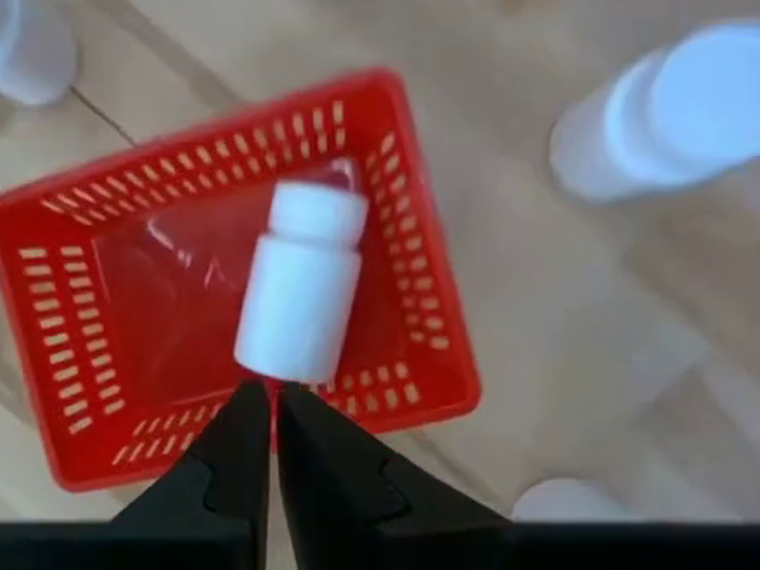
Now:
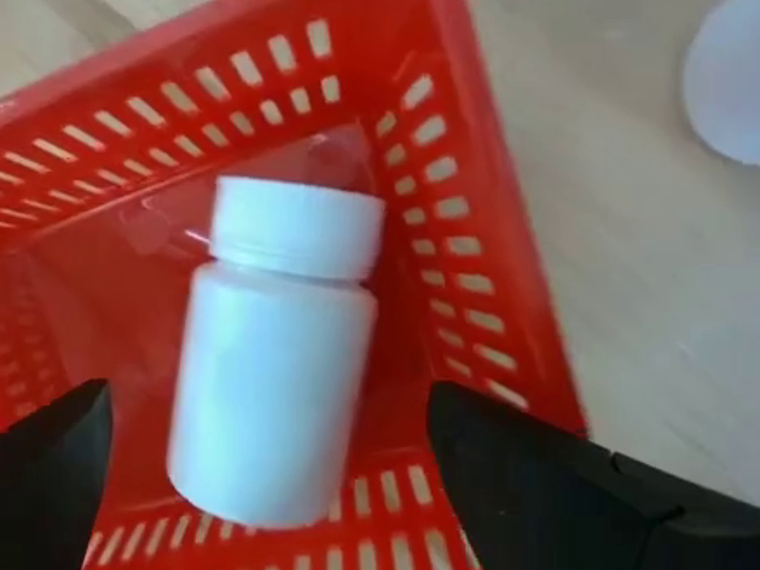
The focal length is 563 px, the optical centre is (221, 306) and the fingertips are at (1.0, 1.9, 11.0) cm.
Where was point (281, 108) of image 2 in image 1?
[310, 145]
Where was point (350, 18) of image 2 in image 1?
[362, 103]
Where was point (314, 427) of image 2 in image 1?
[325, 324]
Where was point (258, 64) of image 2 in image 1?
[304, 122]
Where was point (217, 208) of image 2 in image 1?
[274, 200]
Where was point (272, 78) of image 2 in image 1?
[310, 130]
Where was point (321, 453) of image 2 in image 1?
[328, 340]
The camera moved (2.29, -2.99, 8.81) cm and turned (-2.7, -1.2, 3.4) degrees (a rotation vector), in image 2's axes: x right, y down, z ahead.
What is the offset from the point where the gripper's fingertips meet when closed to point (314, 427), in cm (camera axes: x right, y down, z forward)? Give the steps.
In image 1: (325, 324)
Lens distortion: small
Corrected for the turn = (325, 324) rotated by (2.7, 1.2, -3.4) degrees = (337, 291)
Shift in y = 291 - 427 = -136 px
Pixels from centre = 291 - 306 = -15 px
Depth = (focal length * move down - pixels from centre * move ahead) / shift = (563 * (-2.99) - (-15) * 8.81) / (-136) = (-1683.37 - (-132.15)) / (-136) = -1551.22 / (-136) = 11.4 cm
Right of the camera = (x - centre x) * depth / focal length = (314 - 221) * 11.4 / 563 = 1.9 cm
Down from the camera = (y - centre y) * depth / focal length = (427 - 306) * 11.4 / 563 = 2.5 cm
Offset = (right, down, depth) - fingertips = (1.9, 2.5, 11.4) - (1.0, 1.9, 11.0) = (0.9, 0.6, 0.4) cm
Is that point where the fingertips would close? yes
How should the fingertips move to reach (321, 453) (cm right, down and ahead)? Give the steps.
In image 1: (328, 340)
Lens distortion: small
Corrected for the turn = (328, 340) rotated by (2.7, 1.2, -3.4) degrees = (341, 307)
Shift in y = 307 - 453 = -146 px
Pixels from centre = 307 - 306 = 1 px
Depth = (focal length * move down - pixels from centre * move ahead) / shift = (563 * (-2.99) - 1 * 8.81) / (-146) = (-1683.37 - 8.81) / (-146) = -1692.18 / (-146) = 11.6 cm
Right of the camera = (x - centre x) * depth / focal length = (321 - 221) * 11.6 / 563 = 2.1 cm
Down from the camera = (y - centre y) * depth / focal length = (453 - 306) * 11.6 / 563 = 3.0 cm
Offset = (right, down, depth) - fingertips = (2.1, 3.0, 11.6) - (1.0, 1.9, 11.0) = (1.1, 1.1, 0.6) cm
Is that point where the fingertips would close? maybe
